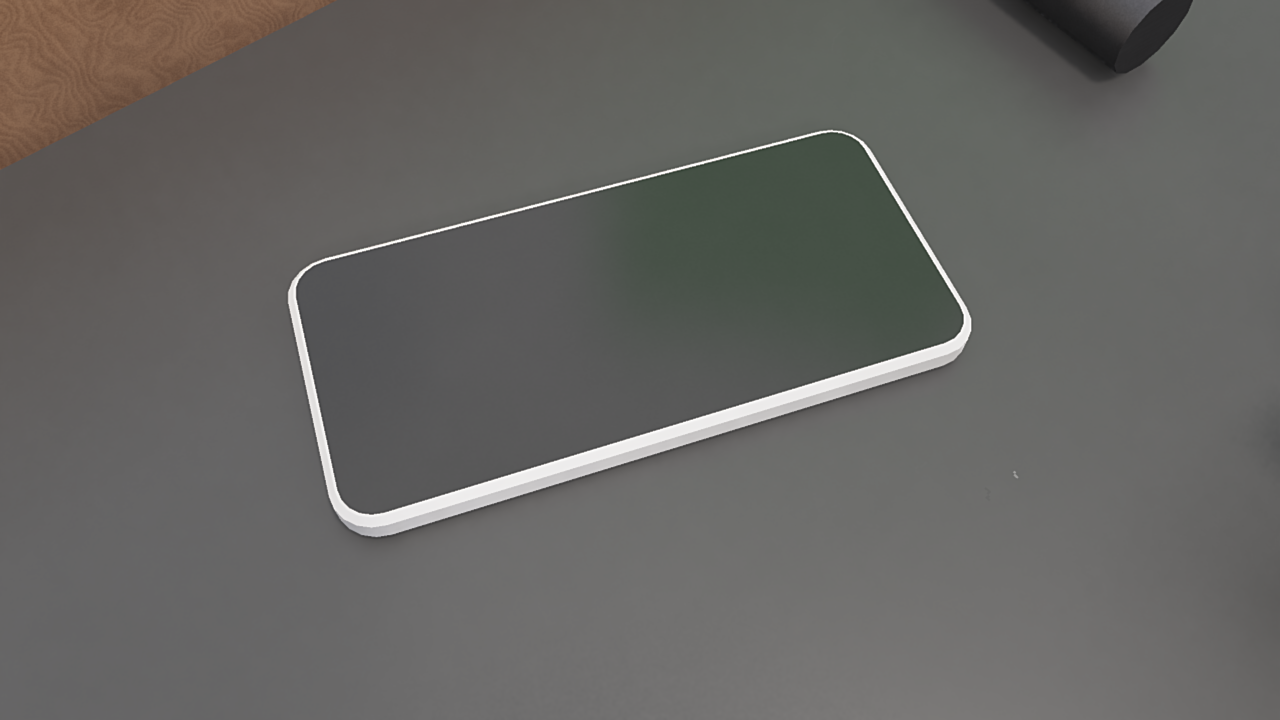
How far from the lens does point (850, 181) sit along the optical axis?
0.263m

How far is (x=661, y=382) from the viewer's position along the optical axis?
23.3cm

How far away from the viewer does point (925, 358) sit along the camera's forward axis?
0.238 m

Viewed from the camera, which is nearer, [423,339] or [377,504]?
[377,504]

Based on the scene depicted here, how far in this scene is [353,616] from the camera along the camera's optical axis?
21.3 centimetres

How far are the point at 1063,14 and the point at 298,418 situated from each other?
0.226 metres

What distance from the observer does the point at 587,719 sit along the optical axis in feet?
0.666

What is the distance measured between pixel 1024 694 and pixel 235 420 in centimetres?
17.4

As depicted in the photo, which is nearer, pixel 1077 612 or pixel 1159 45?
pixel 1077 612

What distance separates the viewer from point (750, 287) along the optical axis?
9.69 inches

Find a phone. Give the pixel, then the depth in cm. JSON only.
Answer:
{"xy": [612, 327], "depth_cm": 24.0}

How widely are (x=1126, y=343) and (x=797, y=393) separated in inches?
3.21

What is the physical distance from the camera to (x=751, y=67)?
296 mm

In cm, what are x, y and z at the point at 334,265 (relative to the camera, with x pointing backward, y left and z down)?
(-24.9, 7.1, -2.2)

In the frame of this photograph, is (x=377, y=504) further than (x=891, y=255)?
No

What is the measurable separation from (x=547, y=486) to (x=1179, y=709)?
13.1 cm

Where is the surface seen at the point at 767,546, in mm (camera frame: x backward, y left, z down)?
(-222, -26, 39)

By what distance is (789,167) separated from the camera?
26.6 cm
